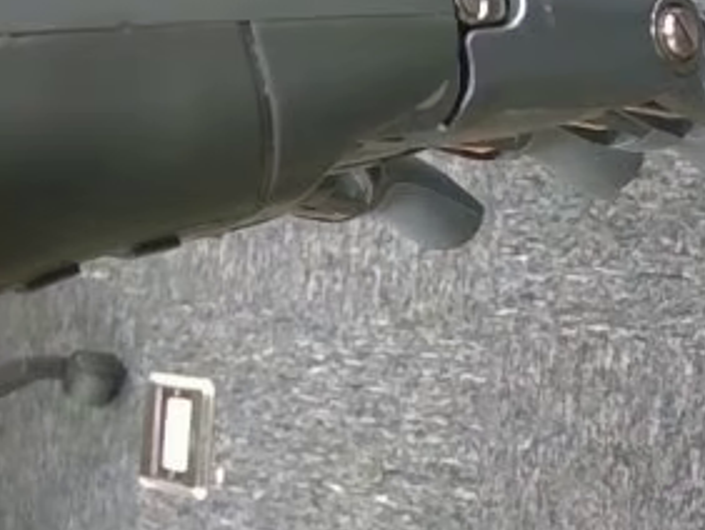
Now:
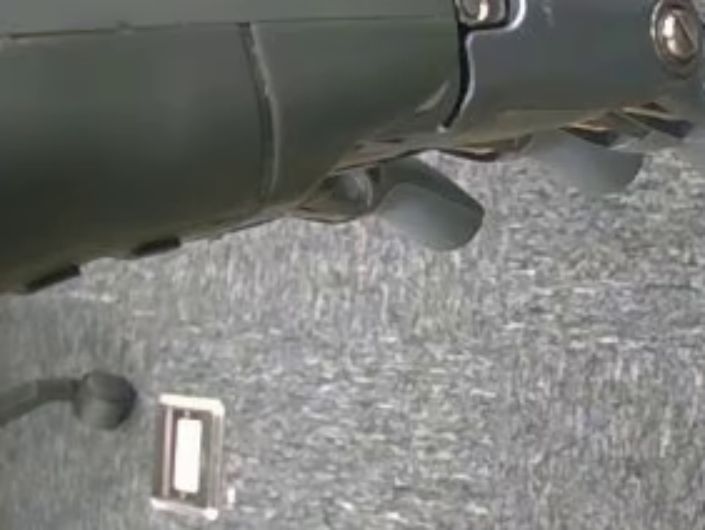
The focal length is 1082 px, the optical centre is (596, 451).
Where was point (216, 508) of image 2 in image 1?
[204, 488]
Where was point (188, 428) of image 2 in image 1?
[178, 407]
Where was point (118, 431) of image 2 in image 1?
[108, 408]
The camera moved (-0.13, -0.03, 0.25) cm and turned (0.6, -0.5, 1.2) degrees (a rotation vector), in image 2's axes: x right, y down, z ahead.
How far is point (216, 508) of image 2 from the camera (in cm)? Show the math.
Match in image 1: (204, 488)
Lens distortion: small
Corrected for the turn = (204, 488) rotated by (-0.6, 0.5, -1.2) degrees = (215, 507)
Parallax in x = 215 − 216 = -1 px, too small to triangulate
Depth ≈ 96.3 cm
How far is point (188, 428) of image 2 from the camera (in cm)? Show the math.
Match in image 1: (178, 407)
Lens distortion: small
Corrected for the turn = (178, 407) rotated by (-0.6, 0.5, -1.2) degrees = (188, 427)
Parallax in y = 427 − 428 = -1 px, too small to triangulate
Depth ≈ 98.5 cm
